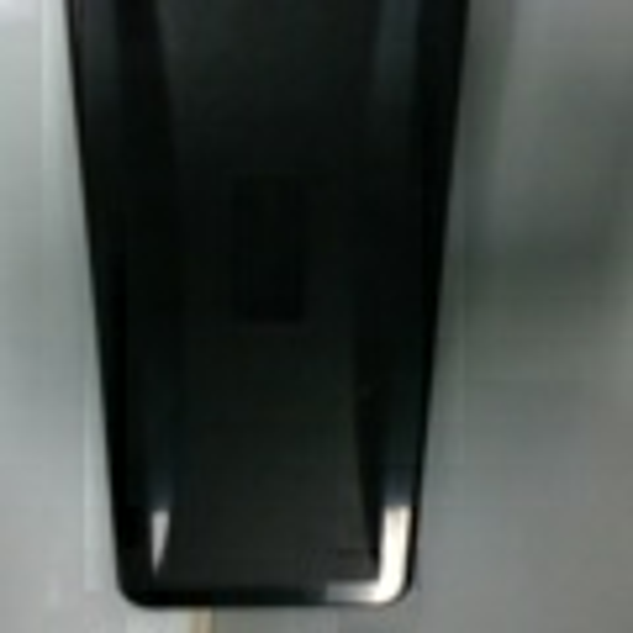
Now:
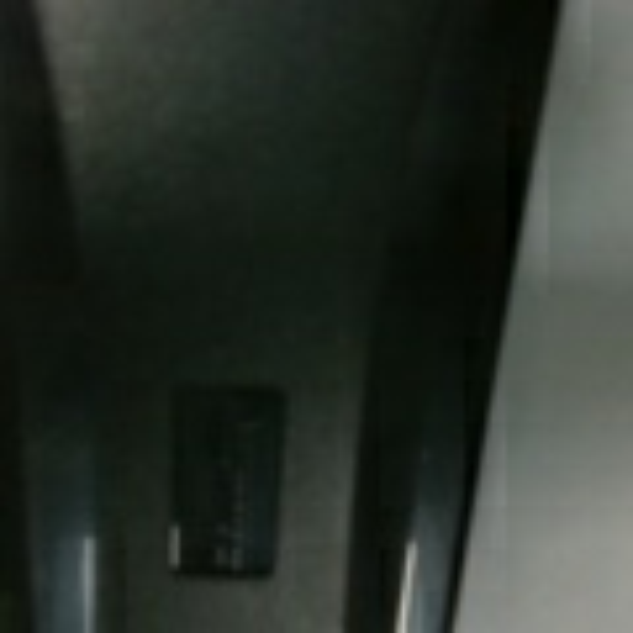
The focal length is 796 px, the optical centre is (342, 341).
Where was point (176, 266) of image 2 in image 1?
[230, 86]
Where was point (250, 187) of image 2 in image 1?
[278, 24]
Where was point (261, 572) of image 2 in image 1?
[295, 322]
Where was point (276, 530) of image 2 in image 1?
[305, 289]
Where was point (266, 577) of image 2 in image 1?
[299, 326]
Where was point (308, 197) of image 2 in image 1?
[317, 30]
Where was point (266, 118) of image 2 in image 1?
out of view
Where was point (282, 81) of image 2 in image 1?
out of view
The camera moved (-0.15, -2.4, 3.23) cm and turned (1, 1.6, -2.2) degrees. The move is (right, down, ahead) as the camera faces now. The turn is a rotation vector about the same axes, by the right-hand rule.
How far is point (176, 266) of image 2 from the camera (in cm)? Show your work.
Same point in image 1: (230, 86)
Lens distortion: small
Without the rotation = (230, 86) rotated by (-1, -1.6, 2.2) degrees = (218, 96)
Shift in y = 96 - 266 = -170 px
Pixels from centre = 96 - 341 = -245 px
Depth = (focal length · move down - pixels from centre · move ahead) / shift = (796 · (-2.4) - (-245) · 3.23) / (-170) = (-1910.4 - (-791.35)) / (-170) = -1119.05 / (-170) = 6.6 cm
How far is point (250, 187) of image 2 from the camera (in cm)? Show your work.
Same point in image 1: (278, 24)
Lens distortion: small
Without the rotation = (278, 24) rotated by (-1, -1.6, 2.2) degrees = (268, 37)
Shift in y = 37 - 187 = -150 px
Pixels from centre = 37 - 341 = -304 px
Depth = (focal length · move down - pixels from centre · move ahead) / shift = (796 · (-2.4) - (-304) · 3.23) / (-150) = (-1910.4 - (-981.92)) / (-150) = -928.48 / (-150) = 6.2 cm
